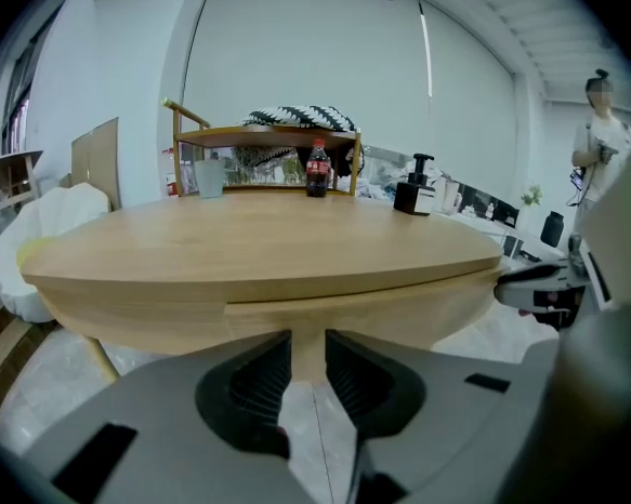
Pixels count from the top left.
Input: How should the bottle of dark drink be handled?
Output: Grip it gently and keep it upright.
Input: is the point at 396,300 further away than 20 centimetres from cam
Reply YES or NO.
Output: NO
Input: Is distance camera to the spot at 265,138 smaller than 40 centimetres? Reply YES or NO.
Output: NO
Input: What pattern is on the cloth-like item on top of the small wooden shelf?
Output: It has a bold black and white pattern.
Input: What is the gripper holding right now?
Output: The gripper isn't holding anything; there is a gap between its black fingertips.
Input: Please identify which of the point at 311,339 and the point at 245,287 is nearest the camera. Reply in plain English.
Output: In the depth comparison of the point at 311,339 and the point at 245,287, the closer one is the point at 245,287.
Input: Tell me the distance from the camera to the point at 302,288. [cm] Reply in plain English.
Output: In camera coordinates, the point at 302,288 has a depth of 9.2 centimetres.
